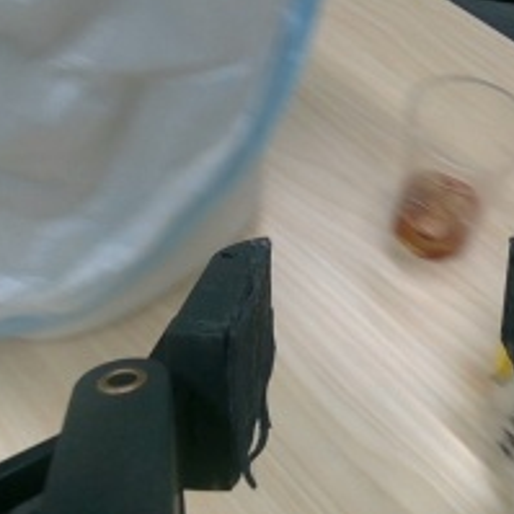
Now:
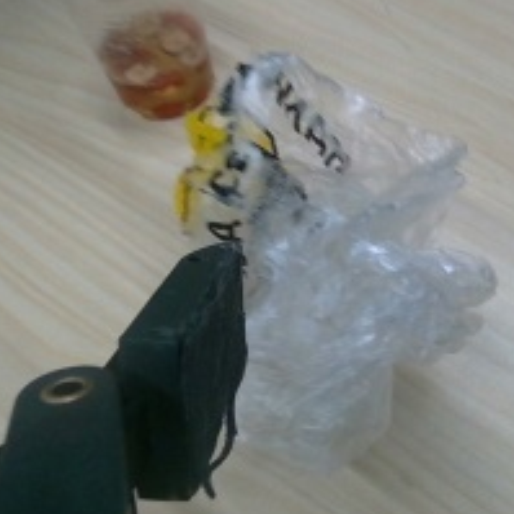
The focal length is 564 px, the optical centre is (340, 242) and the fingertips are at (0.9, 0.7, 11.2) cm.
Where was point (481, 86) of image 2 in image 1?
out of view
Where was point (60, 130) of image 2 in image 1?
[346, 249]
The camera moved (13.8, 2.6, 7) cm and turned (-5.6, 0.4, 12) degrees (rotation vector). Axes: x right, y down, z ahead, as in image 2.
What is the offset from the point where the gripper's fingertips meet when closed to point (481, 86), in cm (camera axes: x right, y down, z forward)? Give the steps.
In image 1: out of view, so can't triangulate
Depth by eye ≈ 29.0 cm
Right of the camera = (x − centre x) × depth / focal length = (481 − 340) × 29.0 / 564 = 7.2 cm
Down from the camera = (y − centre y) × depth / focal length = (86 − 242) × 29.0 / 564 = -8.0 cm
Offset = (right, down, depth) − fingertips = (7.2, -8.0, 29.0) − (0.9, 0.7, 11.2) = (6.3, -8.7, 17.8) cm
Is that point where the fingertips would close? no
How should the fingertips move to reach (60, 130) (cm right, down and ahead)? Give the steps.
In image 1: (346, 249)
Lens distortion: small
Corrected for the turn = (346, 249) rotated by (5.6, -0.4, -12) degrees = (338, 193)
Shift in x = 338 − 60 = 278 px
Pixels from centre = 338 − 340 = -2 px
Depth = (focal length × move right − pixels from centre × move ahead) / shift = (564 × 13.8 − (-2) × 7) / 278 = (7783.2 − (-14)) / 278 = 7797.2 / 278 = 28.0 cm
Right of the camera = (x − centre x) × depth / focal length = (60 − 340) × 28.0 / 564 = -13.9 cm
Down from the camera = (y − centre y) × depth / focal length = (130 − 242) × 28.0 / 564 = -5.6 cm
Offset = (right, down, depth) − fingertips = (-13.9, -5.6, 28.0) − (0.9, 0.7, 11.2) = (-14.8, -6.3, 16.8) cm
Is that point where the fingertips would close? no
